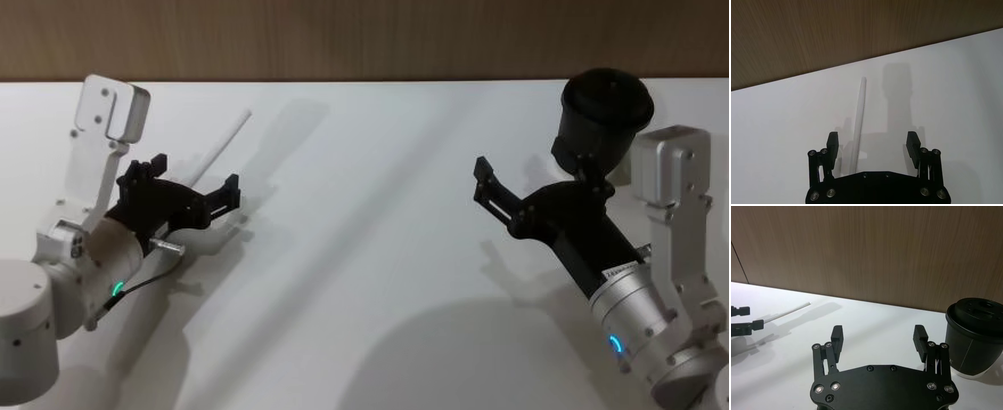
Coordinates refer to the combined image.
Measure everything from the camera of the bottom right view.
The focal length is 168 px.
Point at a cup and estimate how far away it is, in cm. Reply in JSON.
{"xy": [977, 334], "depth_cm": 19.9}
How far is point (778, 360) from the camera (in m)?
0.302
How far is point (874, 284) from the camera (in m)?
0.436
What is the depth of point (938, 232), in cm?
33.0
